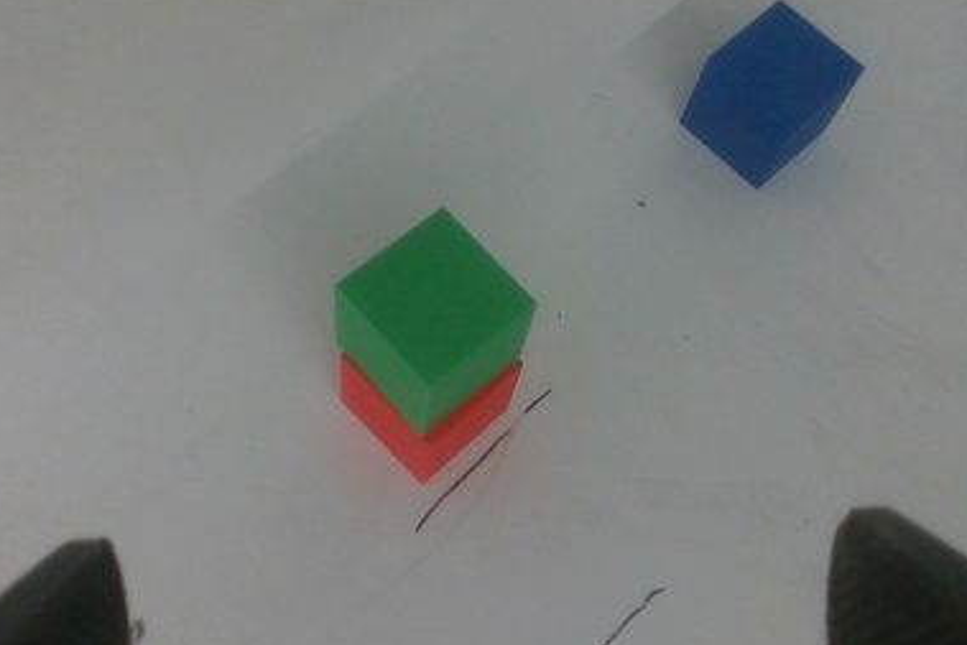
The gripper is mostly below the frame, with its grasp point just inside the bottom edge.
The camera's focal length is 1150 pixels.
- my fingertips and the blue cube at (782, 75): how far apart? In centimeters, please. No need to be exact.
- 45 cm
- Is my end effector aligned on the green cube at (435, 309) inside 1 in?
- no
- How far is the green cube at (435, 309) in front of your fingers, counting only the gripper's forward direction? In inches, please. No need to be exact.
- 10 in
